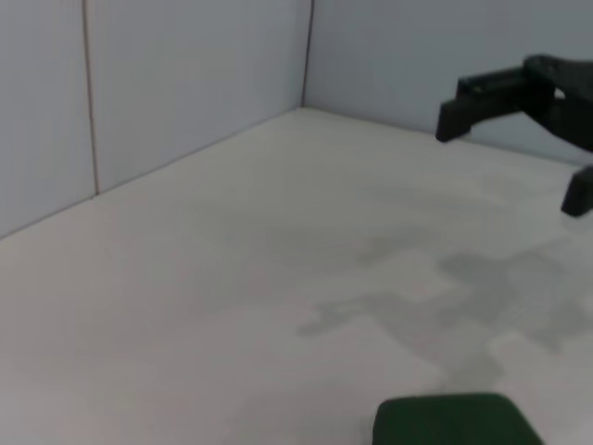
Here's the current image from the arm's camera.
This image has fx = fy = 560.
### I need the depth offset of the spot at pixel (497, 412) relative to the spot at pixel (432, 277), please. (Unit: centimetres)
-12.9cm

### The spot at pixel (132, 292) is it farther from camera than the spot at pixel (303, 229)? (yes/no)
No

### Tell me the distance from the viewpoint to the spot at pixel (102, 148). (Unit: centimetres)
46.2cm

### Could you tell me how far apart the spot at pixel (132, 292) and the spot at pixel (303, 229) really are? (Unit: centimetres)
15.3cm

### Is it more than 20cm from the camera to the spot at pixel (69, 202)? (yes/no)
Yes

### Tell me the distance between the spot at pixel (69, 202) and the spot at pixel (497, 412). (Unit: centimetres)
33.9cm

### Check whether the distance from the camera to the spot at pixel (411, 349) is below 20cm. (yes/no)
No

